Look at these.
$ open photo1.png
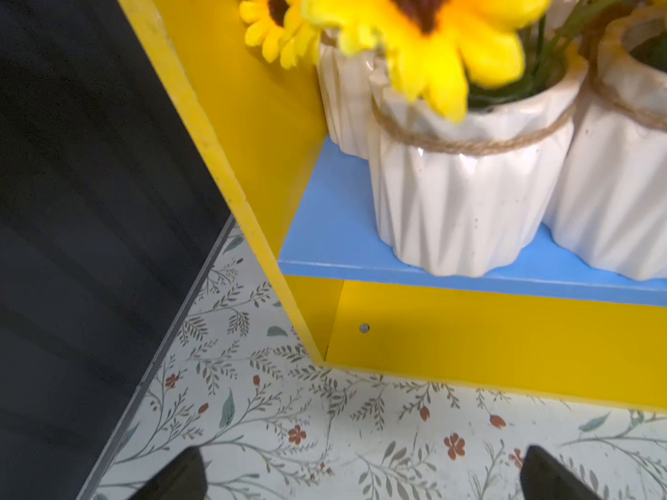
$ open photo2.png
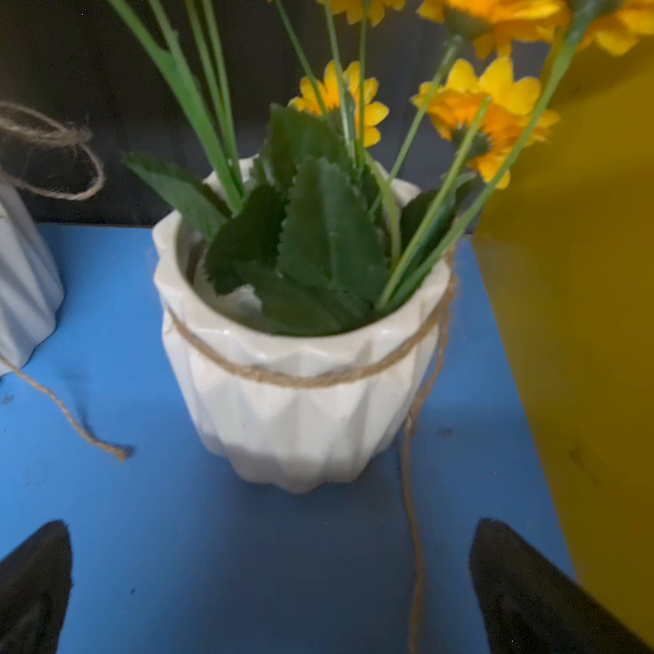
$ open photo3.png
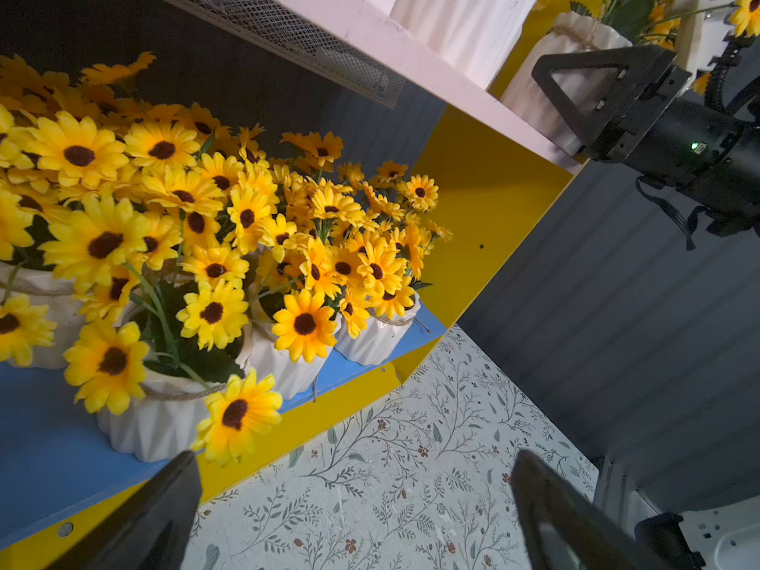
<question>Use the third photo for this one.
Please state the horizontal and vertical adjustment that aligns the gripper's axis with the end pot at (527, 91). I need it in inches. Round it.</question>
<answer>Right by 6 inches, then up by 4 inches</answer>
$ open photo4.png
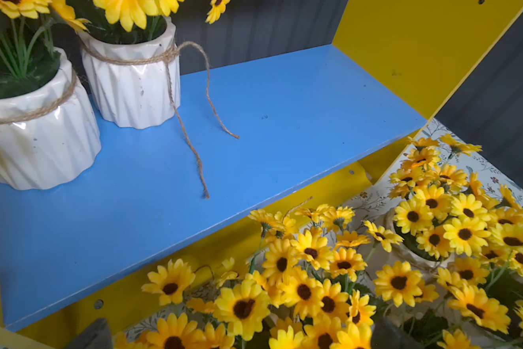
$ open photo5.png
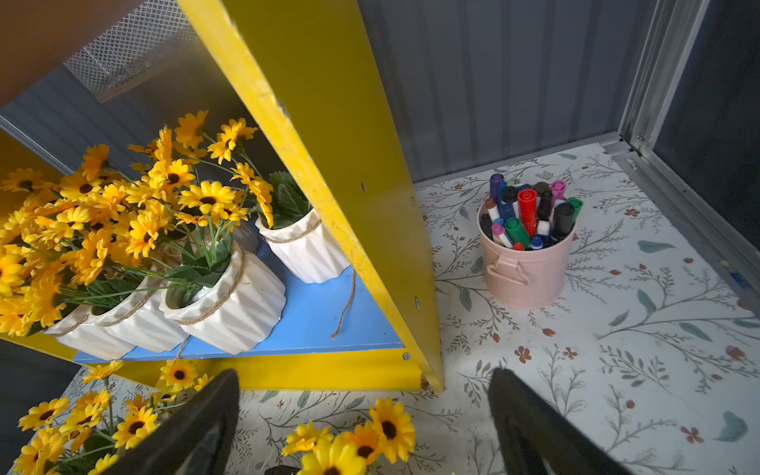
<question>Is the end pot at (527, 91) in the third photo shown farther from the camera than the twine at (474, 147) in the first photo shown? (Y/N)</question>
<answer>Y</answer>
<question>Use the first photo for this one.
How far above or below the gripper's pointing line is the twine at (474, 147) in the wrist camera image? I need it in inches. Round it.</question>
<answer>Up by 3 inches</answer>
